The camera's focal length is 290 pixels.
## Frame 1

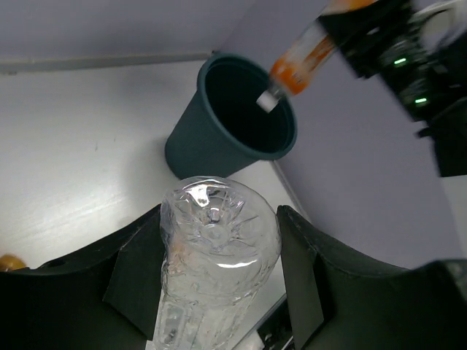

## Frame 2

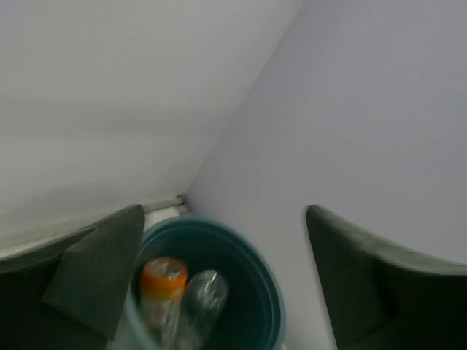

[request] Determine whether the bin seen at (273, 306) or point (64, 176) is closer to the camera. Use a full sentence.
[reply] Between point (64, 176) and the bin seen at (273, 306), the nearer to the camera turns out to be the bin seen at (273, 306).
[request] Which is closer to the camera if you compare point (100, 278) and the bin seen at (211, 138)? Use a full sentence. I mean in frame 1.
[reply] Between point (100, 278) and the bin seen at (211, 138), the one that comes first in depth is point (100, 278).
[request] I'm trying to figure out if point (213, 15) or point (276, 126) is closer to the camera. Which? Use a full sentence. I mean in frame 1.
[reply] Of point (213, 15) and point (276, 126), the camera is closer to point (276, 126).
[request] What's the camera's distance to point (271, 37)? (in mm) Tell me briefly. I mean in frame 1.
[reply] From the lens, point (271, 37) is about 805 mm away.
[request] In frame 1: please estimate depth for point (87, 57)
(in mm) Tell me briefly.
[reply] Point (87, 57) has a depth from the camera of 668 mm.
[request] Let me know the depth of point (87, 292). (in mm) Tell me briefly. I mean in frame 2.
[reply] Along the camera's viewing axis, point (87, 292) is 93 mm out.
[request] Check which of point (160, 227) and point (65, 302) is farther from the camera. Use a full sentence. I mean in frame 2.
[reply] Comparing point (160, 227) with point (65, 302), the object at greater depth is point (160, 227).
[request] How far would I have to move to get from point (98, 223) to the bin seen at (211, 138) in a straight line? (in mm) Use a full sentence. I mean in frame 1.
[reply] The segment joining point (98, 223) and the bin seen at (211, 138) has a length of 275 mm.
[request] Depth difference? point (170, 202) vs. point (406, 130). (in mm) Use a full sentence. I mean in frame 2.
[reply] The front-to-back separation from point (406, 130) back to point (170, 202) is 340 mm.
